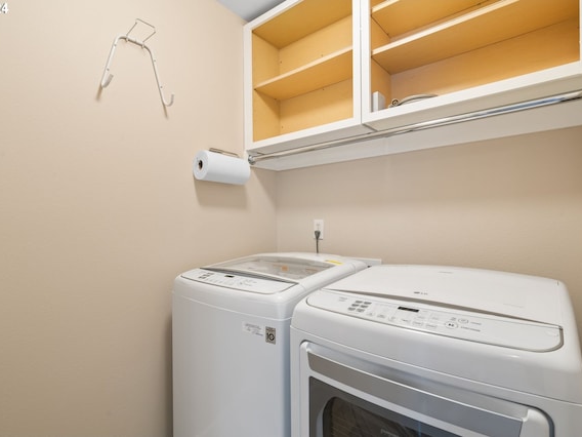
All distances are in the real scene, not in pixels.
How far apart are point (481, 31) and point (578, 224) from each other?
814 millimetres

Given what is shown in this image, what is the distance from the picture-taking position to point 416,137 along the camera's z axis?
1282mm

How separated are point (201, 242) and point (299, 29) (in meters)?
1.34

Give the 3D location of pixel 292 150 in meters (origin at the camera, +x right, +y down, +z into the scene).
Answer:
(0.01, -0.36, 1.53)

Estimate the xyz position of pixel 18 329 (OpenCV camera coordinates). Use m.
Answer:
(-0.87, 0.36, 0.92)

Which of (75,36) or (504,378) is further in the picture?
(75,36)

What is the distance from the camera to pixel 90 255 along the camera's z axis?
3.55 ft

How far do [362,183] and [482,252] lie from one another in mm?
649

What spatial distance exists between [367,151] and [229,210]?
0.81 m

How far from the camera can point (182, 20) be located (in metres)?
1.39

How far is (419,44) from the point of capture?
1188 mm

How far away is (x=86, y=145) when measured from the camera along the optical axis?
3.53 feet

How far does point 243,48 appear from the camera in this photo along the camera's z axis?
1.69 meters

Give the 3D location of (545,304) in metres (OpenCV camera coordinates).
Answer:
(0.61, 0.21, 0.70)

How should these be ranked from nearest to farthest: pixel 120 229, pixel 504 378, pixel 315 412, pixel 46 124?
pixel 504 378
pixel 315 412
pixel 46 124
pixel 120 229

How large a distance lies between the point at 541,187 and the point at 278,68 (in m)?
1.56

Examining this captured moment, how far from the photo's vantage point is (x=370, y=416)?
0.70 m

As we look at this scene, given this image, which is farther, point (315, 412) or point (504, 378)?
point (315, 412)

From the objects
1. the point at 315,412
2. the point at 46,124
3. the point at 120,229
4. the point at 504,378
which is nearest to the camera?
the point at 504,378

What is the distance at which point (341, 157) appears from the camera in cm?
160

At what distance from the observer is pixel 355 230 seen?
63.4 inches

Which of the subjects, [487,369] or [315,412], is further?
[315,412]

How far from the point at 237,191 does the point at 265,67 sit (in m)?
0.80
